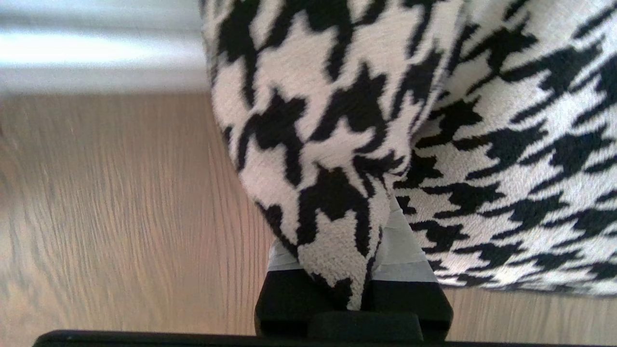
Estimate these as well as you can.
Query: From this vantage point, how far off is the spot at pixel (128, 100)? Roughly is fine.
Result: 11 in.
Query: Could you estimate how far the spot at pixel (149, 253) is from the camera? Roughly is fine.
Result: 12 in.
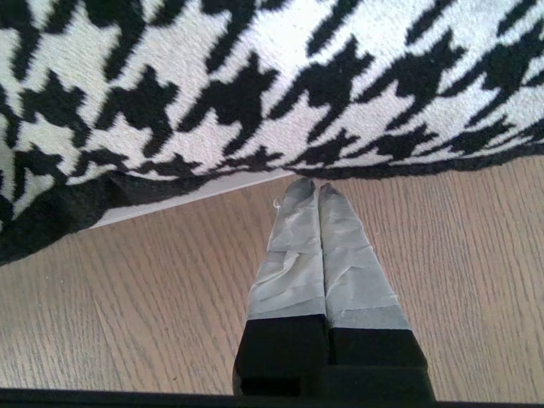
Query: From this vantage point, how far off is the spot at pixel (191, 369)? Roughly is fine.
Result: 11 in.
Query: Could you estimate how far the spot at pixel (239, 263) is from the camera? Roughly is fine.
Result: 11 in.
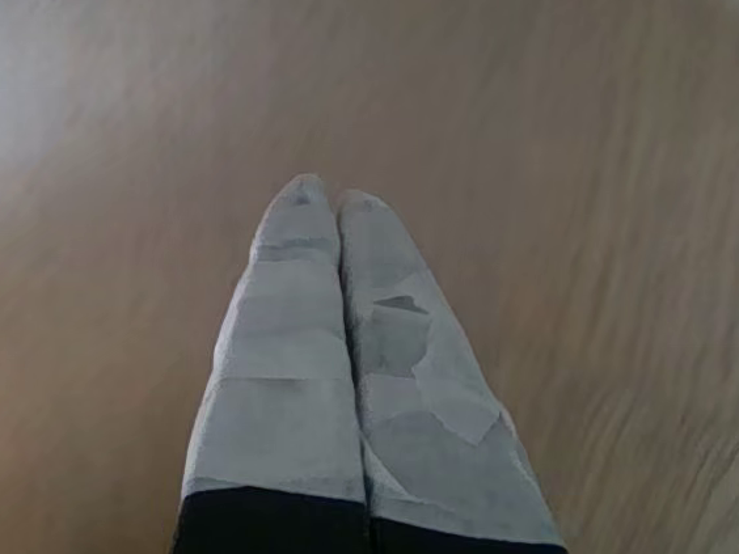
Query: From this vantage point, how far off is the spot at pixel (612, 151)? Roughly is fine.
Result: 12 in.
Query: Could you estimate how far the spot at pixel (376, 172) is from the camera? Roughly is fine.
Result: 14 in.
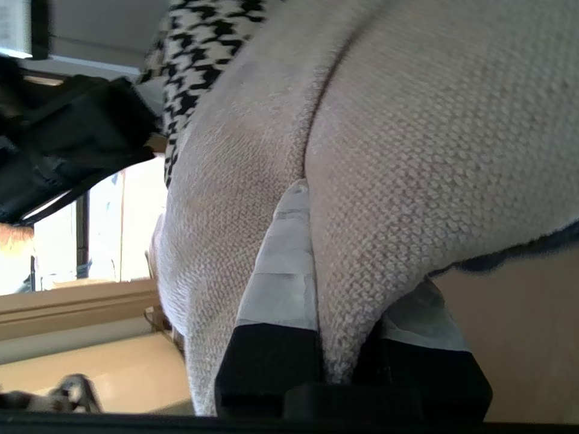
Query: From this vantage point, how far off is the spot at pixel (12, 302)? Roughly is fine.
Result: 53 in.
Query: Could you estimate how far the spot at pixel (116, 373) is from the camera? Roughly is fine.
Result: 51 in.
